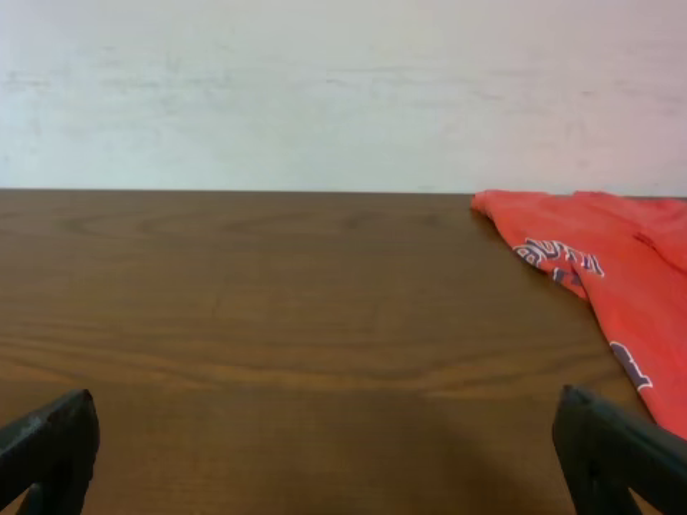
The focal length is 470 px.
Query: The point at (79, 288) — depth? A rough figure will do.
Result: 17 inches
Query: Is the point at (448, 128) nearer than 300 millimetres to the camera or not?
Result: no
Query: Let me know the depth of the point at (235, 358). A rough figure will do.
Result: 14 inches
